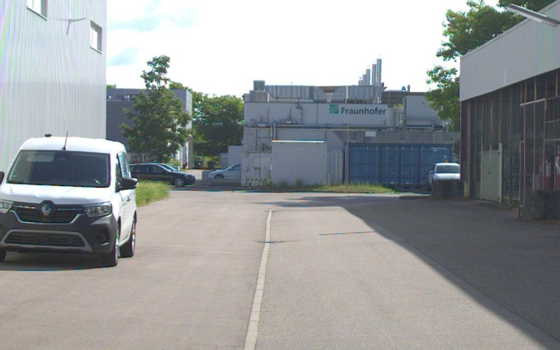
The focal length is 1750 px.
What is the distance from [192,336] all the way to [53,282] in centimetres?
571

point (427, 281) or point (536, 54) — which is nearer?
point (427, 281)

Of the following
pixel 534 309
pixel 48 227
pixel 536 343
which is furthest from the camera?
pixel 48 227

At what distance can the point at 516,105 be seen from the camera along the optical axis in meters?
60.0

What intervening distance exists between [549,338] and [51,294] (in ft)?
21.7

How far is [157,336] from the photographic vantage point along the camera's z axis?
1549 cm

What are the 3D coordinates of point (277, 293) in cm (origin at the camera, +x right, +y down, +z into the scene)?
(-3, 140, 2084)

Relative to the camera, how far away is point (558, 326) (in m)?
15.9

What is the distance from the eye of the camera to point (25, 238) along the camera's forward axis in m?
23.7

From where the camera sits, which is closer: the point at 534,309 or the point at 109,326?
the point at 109,326

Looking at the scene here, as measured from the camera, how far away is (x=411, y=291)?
20498mm

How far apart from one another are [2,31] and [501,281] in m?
22.9

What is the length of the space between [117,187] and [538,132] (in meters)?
31.9

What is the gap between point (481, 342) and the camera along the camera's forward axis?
14.7 metres

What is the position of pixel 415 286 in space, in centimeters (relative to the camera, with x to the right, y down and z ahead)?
(166, 135, 2139)

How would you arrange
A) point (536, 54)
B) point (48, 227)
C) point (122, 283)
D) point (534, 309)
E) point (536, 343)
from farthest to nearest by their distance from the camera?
point (536, 54), point (48, 227), point (122, 283), point (534, 309), point (536, 343)

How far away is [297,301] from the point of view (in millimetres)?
19723

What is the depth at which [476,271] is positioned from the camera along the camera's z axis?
77.6 feet

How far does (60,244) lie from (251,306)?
544 cm

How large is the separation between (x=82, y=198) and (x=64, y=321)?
7428mm

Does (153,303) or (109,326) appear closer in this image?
(109,326)

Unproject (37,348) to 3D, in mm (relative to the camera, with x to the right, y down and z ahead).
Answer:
(-1965, 1402, 14195)

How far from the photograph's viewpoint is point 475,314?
1732 cm
